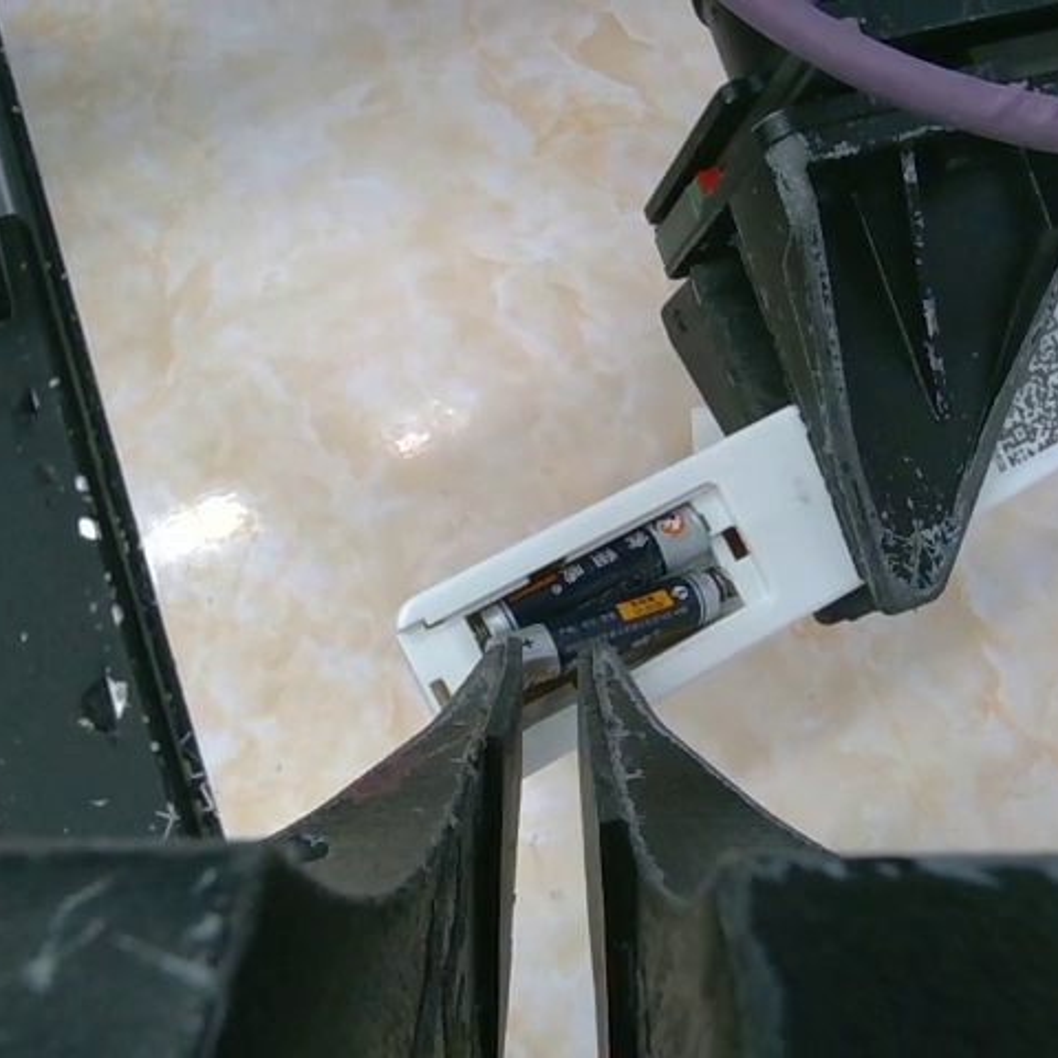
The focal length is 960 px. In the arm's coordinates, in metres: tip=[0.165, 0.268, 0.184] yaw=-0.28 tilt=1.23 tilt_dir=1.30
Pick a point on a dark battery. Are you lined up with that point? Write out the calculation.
Dark battery: pixel (649, 552)
Going straight down, the gripper lands at: (551, 676)
Gap right in the image ≈ 0.016 m
Gap up in the image ≈ 0.022 m
Image right, in the arm's axes = (cos(yaw), sin(yaw)) = (cos(-0.28), sin(-0.28)) = (0.961, -0.276)
Image up, in the arm's axes = (-sin(yaw), cos(yaw)) = (0.276, 0.961)
Move = gap right × image right + gap up × image up = 0.016 × (0.961, -0.276) + 0.022 × (0.276, 0.961) = (0.021, 0.017) m
Target = tip + move = (0.165, 0.268) + (0.021, 0.017) = (0.186, 0.285) m
Length of the move = √(0.021² + 0.017²) = 0.027 m
Lined up (within 0.02 m)? 0.027 ≥ 0.02, so no
